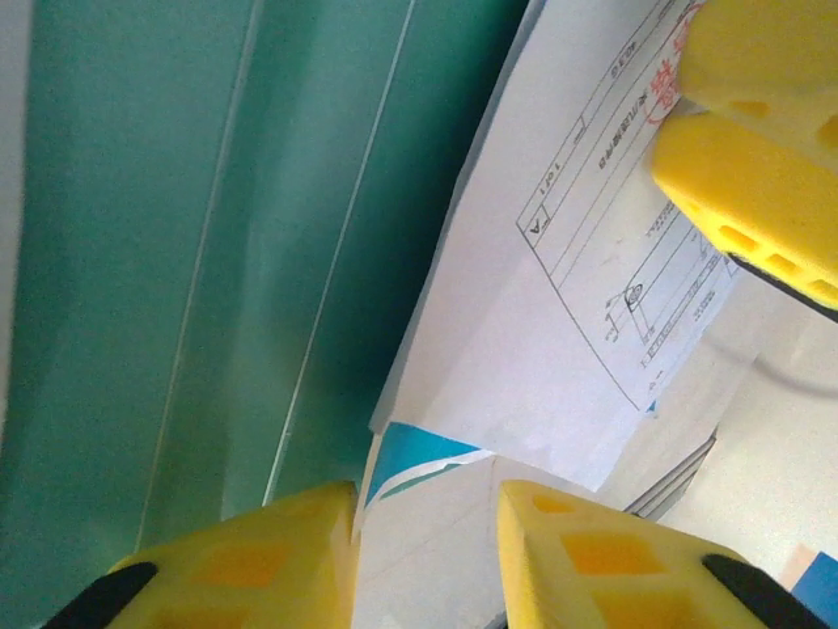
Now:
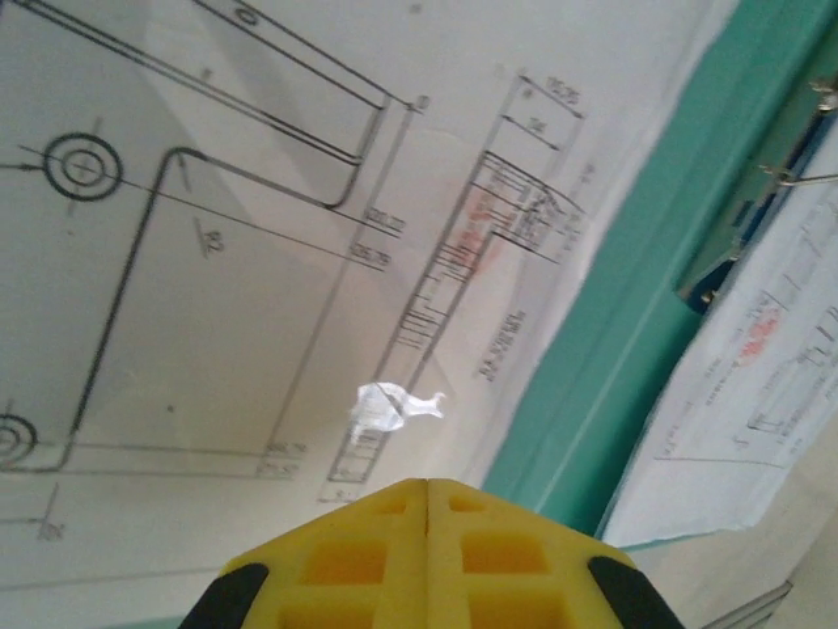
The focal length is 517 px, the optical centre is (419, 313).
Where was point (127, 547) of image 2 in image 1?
out of view
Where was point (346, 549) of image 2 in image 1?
moved
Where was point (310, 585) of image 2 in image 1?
on the gripper
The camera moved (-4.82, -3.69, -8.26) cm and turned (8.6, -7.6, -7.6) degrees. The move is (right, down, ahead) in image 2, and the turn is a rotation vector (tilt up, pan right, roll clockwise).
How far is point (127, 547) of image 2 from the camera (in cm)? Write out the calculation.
Match in image 1: out of view, so can't triangulate
Depth by eye ≈ 9.1 cm
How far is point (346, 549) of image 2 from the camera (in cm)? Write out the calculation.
Match in image 1: it moved, so can't triangulate
Depth by eye ≈ 7.3 cm
